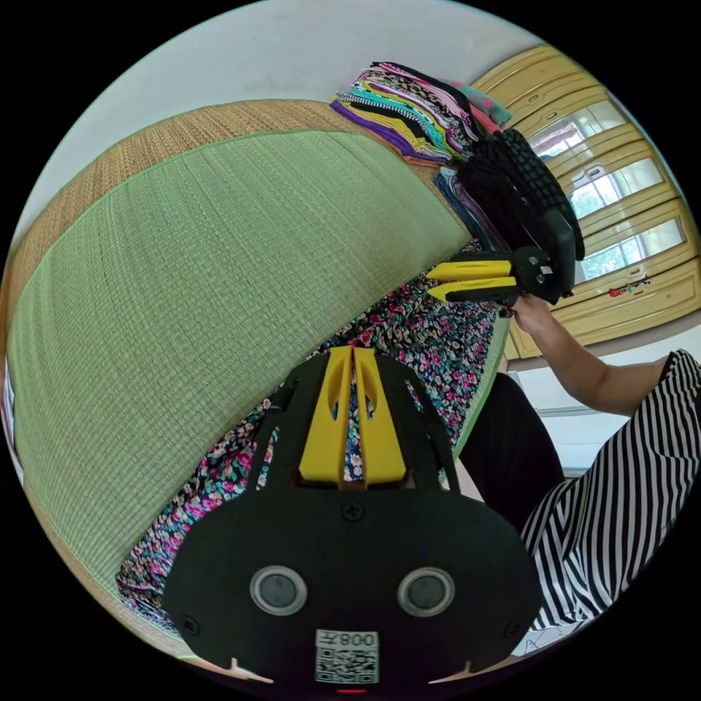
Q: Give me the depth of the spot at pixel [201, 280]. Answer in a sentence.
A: The spot at pixel [201, 280] has a depth from the camera of 0.18m.
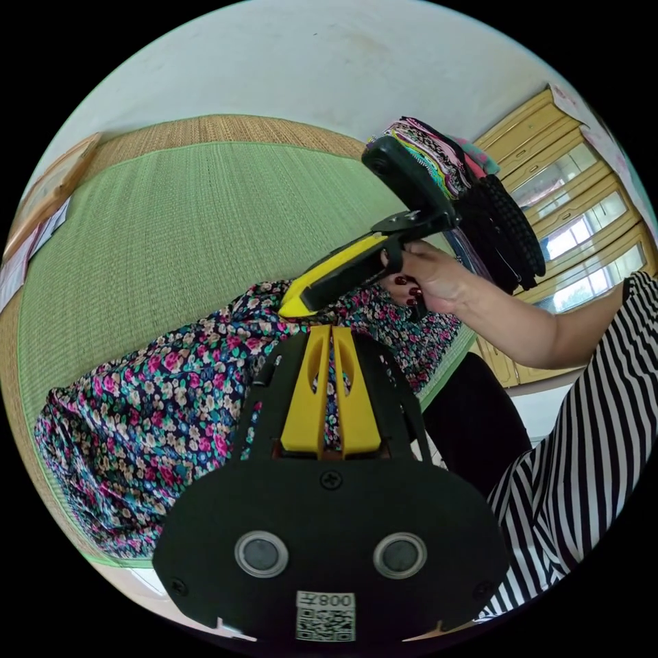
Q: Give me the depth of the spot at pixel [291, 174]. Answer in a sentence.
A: The spot at pixel [291, 174] has a depth from the camera of 0.33m.
